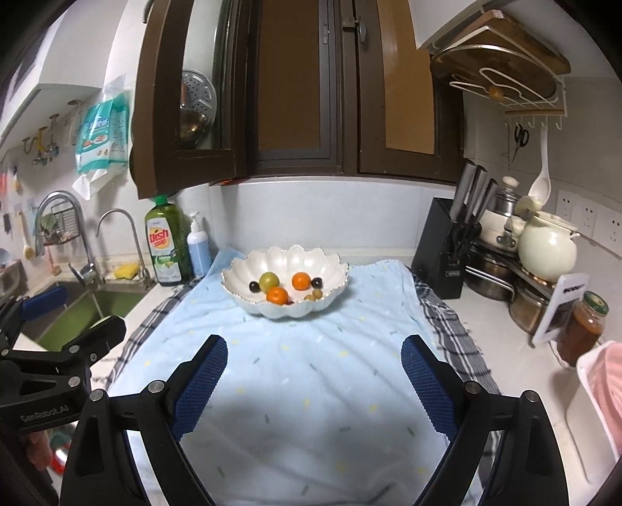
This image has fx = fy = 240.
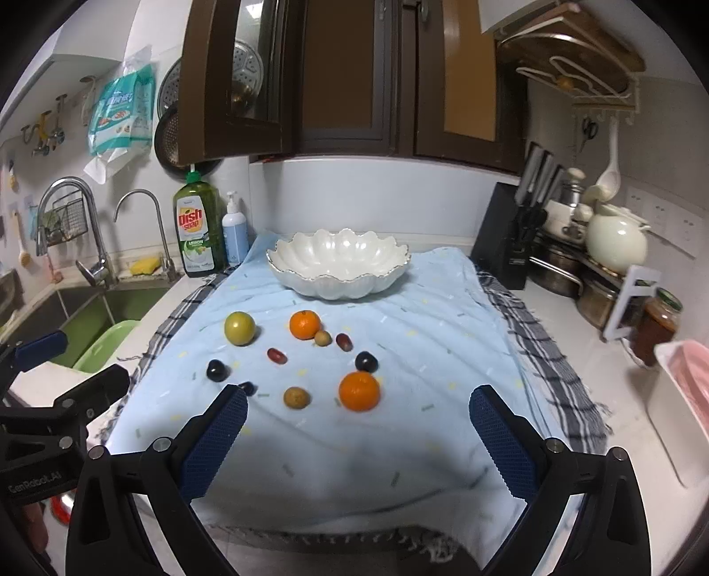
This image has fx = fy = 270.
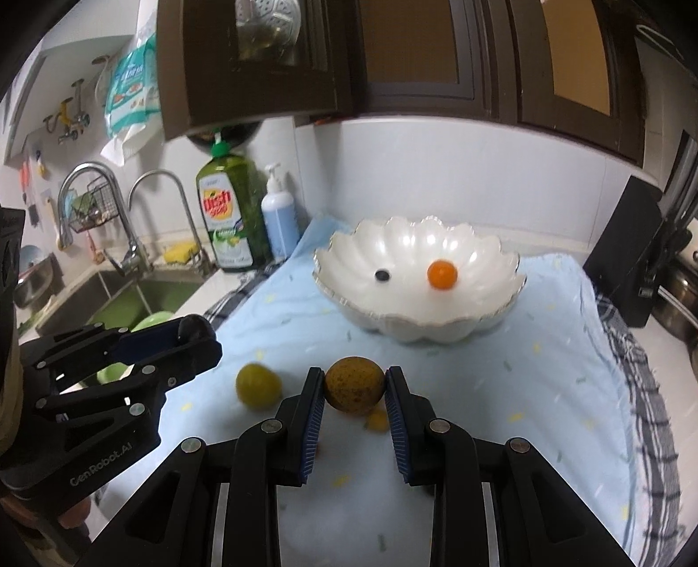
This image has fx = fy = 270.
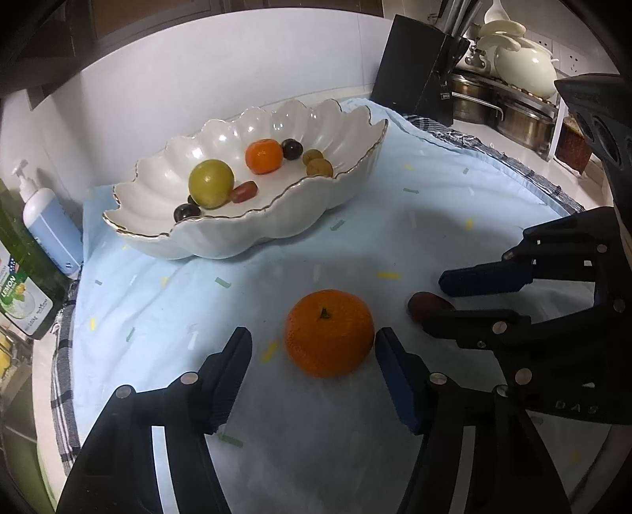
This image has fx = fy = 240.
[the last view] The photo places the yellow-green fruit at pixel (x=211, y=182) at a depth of 8 inches.
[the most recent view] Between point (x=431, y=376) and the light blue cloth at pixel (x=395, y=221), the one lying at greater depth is the light blue cloth at pixel (x=395, y=221).
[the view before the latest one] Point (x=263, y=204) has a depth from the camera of 18 inches.
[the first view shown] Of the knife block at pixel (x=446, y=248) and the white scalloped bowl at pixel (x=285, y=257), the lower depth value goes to the knife block.
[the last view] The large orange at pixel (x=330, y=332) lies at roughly 4 inches from the camera.
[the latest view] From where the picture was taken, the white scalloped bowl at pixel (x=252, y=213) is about 5 inches away.
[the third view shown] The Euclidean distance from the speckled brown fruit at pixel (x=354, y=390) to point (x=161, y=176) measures 29 inches.
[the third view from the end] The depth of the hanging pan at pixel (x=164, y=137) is 18 inches.
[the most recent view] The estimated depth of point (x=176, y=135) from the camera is 11 inches.
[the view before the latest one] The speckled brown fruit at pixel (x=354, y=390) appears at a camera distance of 4 inches.
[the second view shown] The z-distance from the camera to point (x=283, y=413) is 11 inches.
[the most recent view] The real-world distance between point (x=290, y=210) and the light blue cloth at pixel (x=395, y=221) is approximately 4 inches.
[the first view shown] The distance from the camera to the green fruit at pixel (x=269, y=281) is 21 inches.
